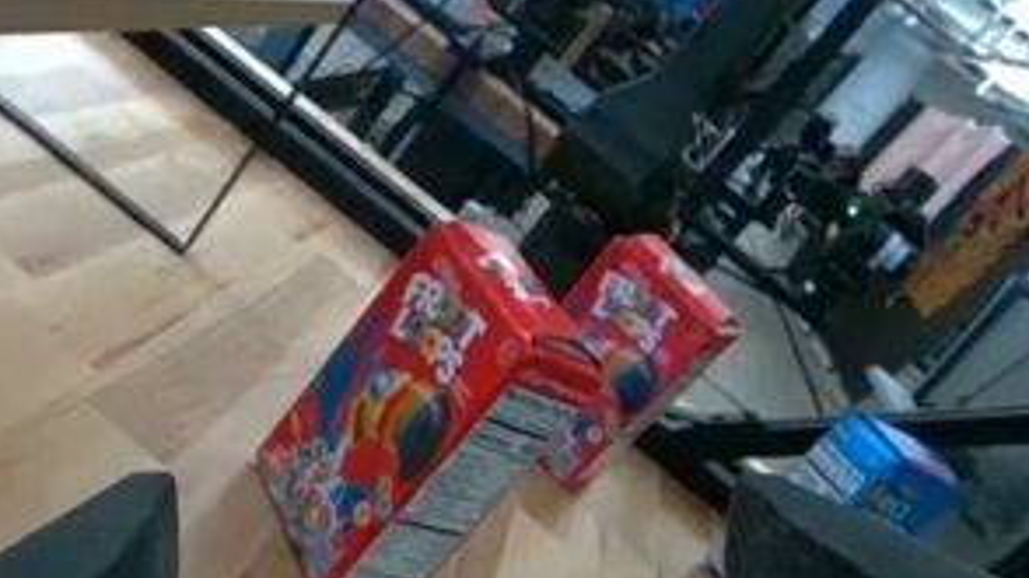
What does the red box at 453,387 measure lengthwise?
12.9cm
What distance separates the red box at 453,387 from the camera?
37.4cm
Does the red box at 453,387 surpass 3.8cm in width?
Yep
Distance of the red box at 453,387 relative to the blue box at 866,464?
33.5cm
